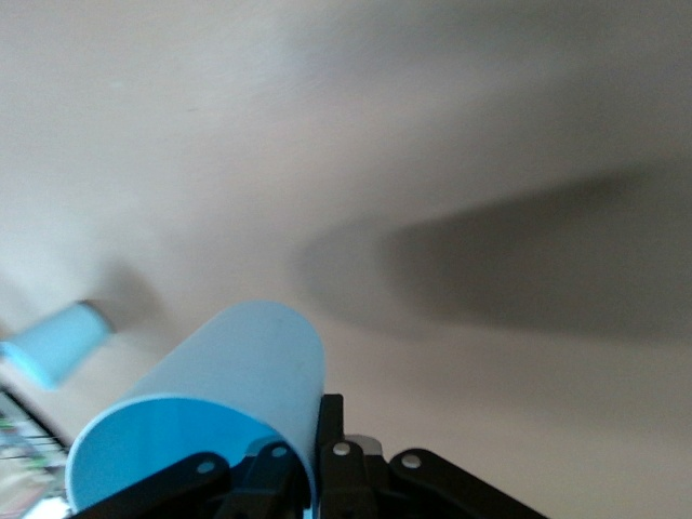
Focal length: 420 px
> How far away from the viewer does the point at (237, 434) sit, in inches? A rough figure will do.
7 inches
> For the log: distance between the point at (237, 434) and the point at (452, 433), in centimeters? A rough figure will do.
15 centimeters
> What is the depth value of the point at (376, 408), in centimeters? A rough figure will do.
30 centimeters
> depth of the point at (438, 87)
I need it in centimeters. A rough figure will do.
16 centimeters
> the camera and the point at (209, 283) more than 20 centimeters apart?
Yep
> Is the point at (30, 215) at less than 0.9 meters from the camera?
Yep
